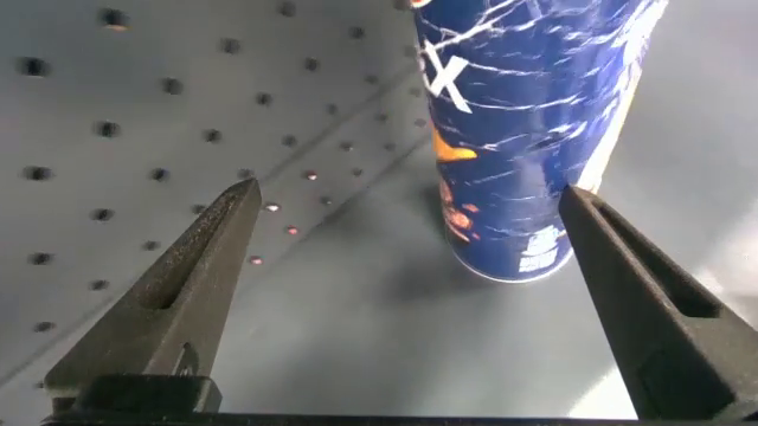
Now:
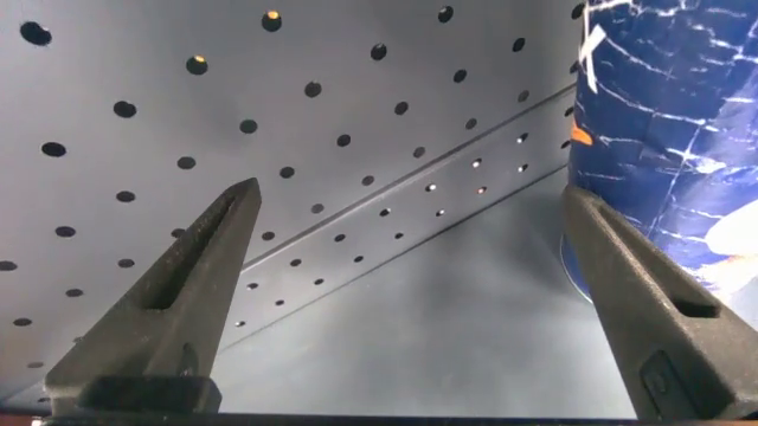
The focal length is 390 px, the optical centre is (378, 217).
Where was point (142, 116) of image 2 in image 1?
out of view
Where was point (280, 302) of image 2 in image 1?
hidden
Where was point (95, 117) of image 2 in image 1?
out of view
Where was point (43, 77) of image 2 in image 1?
out of view
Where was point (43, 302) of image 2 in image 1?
out of view
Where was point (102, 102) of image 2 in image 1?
out of view
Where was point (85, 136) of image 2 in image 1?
out of view
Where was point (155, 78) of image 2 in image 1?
out of view
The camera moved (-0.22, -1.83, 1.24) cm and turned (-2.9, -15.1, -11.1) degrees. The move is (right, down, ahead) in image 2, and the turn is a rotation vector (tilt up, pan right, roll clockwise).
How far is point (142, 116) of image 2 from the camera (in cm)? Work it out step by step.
Match in image 1: out of view, so can't triangulate
Estimated depth: about 11.4 cm
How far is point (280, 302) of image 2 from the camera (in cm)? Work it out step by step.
Match in image 1: hidden, so can't triangulate
Estimated depth: about 20.6 cm
